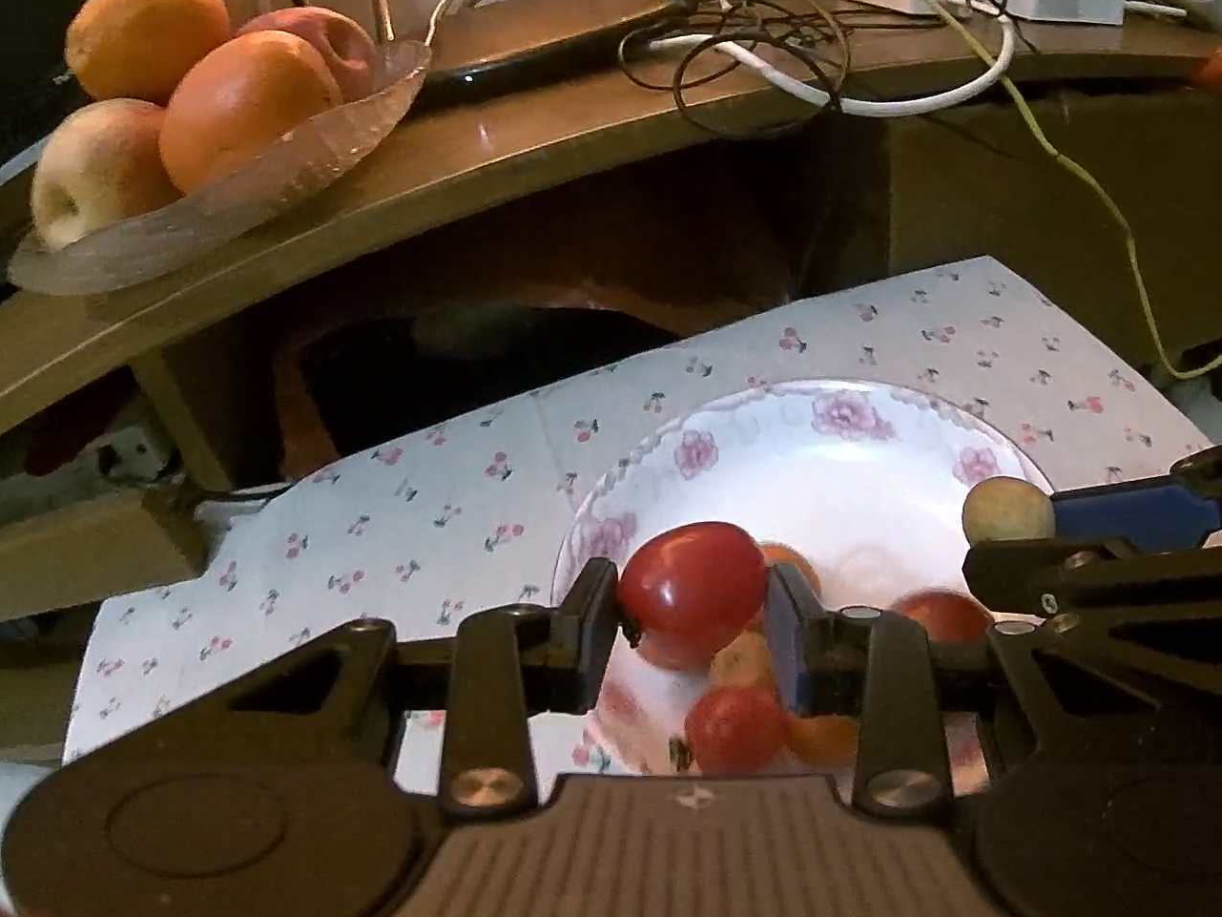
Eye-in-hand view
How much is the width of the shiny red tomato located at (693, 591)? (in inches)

About 1.3 inches across.

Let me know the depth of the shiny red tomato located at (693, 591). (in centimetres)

Somewhere near 14.3 centimetres.

